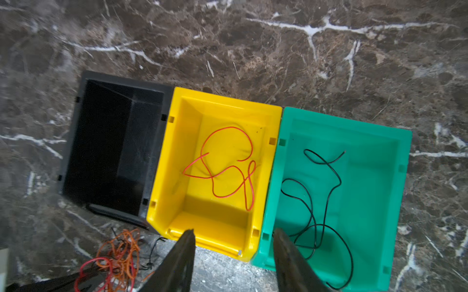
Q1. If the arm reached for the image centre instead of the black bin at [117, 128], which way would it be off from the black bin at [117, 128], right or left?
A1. right

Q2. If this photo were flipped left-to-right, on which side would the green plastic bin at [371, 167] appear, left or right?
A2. left

